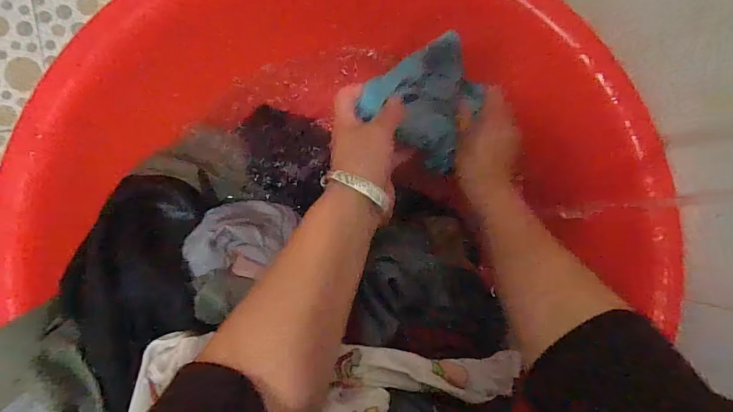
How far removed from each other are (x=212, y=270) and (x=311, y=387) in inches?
6.02

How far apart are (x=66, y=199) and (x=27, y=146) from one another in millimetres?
48

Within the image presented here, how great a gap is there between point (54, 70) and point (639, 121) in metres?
0.47

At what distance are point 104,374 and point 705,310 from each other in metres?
0.49

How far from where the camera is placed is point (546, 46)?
0.36 meters

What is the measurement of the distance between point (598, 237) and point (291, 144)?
32.1 cm

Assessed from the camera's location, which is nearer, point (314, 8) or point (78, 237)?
point (78, 237)

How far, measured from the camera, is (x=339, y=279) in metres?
0.27

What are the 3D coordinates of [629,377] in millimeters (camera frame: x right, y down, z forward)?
(174, 113, 265)

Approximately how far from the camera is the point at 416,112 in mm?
395

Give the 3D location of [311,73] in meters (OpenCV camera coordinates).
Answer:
(-0.061, -0.150, 0.452)

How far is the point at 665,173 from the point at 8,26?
2.333 ft

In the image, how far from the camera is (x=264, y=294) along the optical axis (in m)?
0.25

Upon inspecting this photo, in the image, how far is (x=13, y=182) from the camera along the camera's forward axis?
0.990ft

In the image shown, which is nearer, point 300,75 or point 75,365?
point 75,365

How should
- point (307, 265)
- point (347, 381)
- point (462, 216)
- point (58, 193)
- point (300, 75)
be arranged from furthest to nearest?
point (300, 75) > point (462, 216) > point (58, 193) > point (347, 381) > point (307, 265)

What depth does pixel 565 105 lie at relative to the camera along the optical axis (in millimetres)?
371

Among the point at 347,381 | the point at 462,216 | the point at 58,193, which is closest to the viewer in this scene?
the point at 347,381

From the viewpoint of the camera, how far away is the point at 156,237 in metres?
0.35

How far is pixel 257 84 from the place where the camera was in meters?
0.44

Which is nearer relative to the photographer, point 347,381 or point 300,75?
point 347,381

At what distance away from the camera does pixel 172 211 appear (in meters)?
0.37

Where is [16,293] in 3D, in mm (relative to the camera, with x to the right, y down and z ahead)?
(-268, 67, 307)
